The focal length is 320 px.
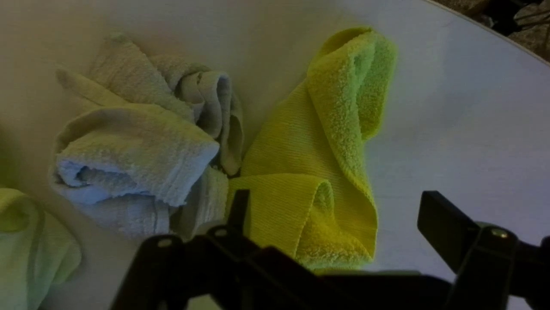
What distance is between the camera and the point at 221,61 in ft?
0.860

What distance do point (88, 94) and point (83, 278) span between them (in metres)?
0.188

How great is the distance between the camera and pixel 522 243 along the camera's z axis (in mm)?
117

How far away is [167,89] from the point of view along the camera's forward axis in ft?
0.809

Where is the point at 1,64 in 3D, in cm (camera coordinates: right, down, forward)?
(-25.5, -8.5, 29.2)

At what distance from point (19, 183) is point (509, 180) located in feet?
1.428

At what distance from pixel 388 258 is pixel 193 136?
187 mm

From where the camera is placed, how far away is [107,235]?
0.989ft

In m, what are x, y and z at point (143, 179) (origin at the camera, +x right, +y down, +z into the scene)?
(-0.089, 0.015, 0.213)

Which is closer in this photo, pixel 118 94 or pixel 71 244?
pixel 118 94

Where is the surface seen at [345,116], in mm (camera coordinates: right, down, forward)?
(46, -27, 211)

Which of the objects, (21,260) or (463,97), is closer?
(463,97)

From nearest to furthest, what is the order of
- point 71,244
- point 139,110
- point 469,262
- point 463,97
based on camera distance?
point 469,262
point 139,110
point 463,97
point 71,244

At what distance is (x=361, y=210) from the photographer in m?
0.228

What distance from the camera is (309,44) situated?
250mm

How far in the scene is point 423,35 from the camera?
9.31 inches

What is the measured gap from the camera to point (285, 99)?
0.243m

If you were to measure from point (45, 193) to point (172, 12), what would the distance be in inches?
8.34

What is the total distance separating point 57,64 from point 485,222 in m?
0.389

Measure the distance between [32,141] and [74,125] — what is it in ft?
0.386

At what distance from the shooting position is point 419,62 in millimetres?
240

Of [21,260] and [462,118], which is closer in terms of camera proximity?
[462,118]

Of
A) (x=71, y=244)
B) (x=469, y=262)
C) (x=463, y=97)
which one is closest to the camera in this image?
(x=469, y=262)
